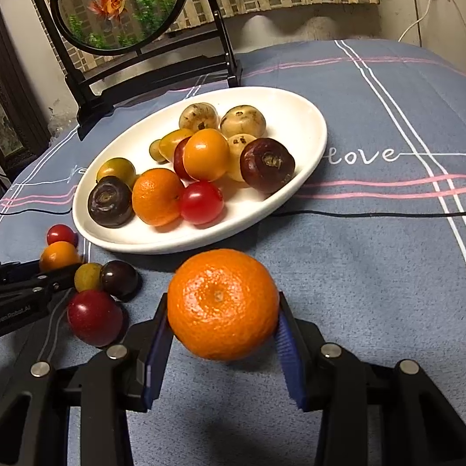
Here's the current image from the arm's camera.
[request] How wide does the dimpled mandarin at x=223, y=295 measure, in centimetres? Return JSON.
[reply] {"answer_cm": 4.3}
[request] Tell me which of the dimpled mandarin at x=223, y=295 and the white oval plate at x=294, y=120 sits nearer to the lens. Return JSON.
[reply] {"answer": "dimpled mandarin"}
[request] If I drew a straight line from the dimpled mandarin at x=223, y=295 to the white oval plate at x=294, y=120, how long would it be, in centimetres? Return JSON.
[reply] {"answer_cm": 21.3}
